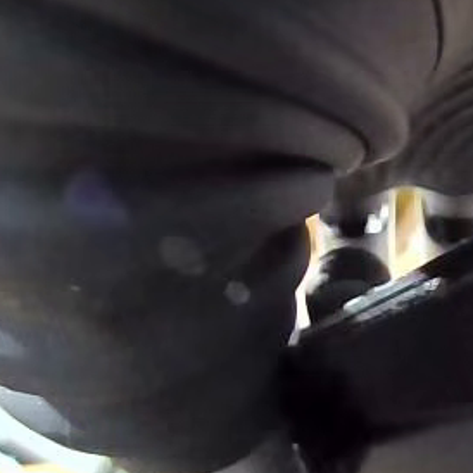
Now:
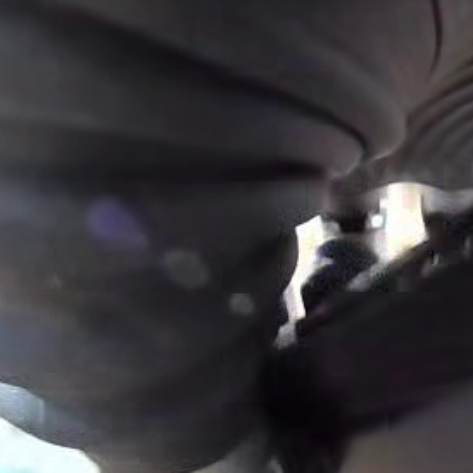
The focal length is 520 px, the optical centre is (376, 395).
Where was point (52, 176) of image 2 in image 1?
on the gripper
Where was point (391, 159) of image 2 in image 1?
on the gripper
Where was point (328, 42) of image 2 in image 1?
on the gripper
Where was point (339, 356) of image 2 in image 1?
on the gripper
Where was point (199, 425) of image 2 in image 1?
on the gripper
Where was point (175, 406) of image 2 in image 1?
on the gripper
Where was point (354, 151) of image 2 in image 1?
on the gripper
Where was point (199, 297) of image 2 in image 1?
on the gripper
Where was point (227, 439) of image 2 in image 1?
on the gripper
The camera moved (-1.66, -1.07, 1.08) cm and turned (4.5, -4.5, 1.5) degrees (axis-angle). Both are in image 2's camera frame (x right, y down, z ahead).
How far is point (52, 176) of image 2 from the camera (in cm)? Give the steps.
In image 1: it moves with the camera, so can't triangulate
Depth by eye ≈ 4.6 cm
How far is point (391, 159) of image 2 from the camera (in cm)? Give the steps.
In image 1: it moves with the camera, so can't triangulate
Depth by eye ≈ 8.3 cm
